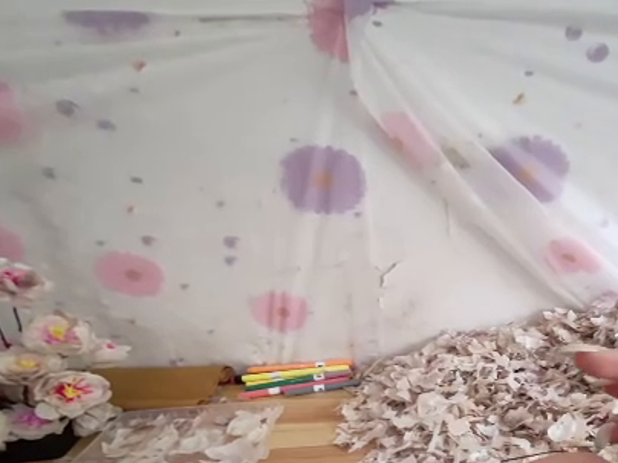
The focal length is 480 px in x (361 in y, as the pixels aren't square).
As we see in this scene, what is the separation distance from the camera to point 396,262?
596mm

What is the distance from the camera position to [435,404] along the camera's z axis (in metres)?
0.469

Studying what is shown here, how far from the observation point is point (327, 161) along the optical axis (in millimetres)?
579

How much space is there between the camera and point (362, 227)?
1.949 ft

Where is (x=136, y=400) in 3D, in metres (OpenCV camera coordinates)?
(-0.217, 0.286, 0.657)

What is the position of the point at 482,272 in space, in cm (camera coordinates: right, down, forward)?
(20.7, 5.7, 57.3)

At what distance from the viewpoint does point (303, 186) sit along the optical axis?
59.4 cm

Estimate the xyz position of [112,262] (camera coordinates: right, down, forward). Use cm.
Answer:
(-22.2, 6.1, 69.4)

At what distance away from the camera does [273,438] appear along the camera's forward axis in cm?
51.3

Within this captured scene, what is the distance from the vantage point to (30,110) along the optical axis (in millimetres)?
628

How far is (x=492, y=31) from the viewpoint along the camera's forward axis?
50.8 centimetres

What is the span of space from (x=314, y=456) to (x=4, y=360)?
309mm

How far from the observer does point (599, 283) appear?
52.4cm
